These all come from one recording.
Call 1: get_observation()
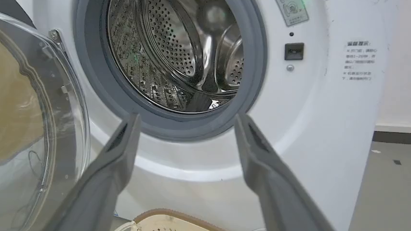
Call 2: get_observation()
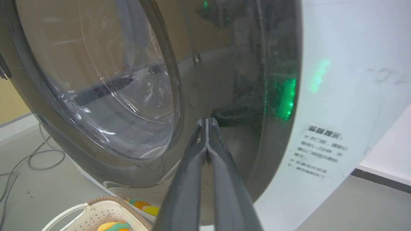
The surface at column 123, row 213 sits 363 millimetres from the camera.
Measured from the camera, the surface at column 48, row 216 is 463 millimetres away.
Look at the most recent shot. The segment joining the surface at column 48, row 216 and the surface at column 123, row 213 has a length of 331 millimetres.
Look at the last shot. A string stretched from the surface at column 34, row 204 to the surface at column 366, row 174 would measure 1287 millimetres.
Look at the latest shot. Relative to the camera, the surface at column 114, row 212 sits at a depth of 367 millimetres.
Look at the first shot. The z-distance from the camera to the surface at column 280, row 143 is 374 millimetres.
